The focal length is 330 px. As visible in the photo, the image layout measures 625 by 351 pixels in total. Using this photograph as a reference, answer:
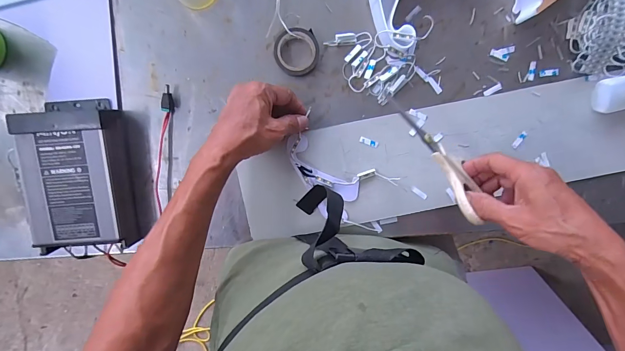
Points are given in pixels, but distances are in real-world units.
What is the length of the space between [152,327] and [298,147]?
25.9 cm

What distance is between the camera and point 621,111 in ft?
1.480

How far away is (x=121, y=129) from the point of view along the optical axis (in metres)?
0.432

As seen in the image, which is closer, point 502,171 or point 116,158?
point 502,171

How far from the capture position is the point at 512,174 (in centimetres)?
33.5

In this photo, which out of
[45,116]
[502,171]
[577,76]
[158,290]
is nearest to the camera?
[158,290]

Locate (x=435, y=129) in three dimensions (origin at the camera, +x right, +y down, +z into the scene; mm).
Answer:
(167, -62, 451)

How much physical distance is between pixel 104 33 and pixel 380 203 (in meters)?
0.421

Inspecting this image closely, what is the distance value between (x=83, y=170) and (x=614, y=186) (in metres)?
0.711

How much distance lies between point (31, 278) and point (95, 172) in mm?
1199

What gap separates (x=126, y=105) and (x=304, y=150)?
24.1cm

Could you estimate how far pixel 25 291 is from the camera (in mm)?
1245

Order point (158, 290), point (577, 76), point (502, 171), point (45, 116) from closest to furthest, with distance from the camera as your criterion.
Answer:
point (158, 290) → point (502, 171) → point (45, 116) → point (577, 76)

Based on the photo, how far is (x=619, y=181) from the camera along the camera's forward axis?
0.477m

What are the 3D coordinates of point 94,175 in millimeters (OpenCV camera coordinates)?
(-260, 0, 400)

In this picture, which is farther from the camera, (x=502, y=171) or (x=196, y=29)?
(x=196, y=29)

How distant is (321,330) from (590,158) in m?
0.466

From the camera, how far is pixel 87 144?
0.393m

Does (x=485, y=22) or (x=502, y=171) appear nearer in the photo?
(x=502, y=171)

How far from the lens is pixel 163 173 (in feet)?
1.475

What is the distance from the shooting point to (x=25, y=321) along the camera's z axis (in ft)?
4.078

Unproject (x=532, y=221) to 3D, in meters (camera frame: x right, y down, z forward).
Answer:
(0.205, 0.043, 0.311)

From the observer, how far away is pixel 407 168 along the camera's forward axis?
17.93 inches
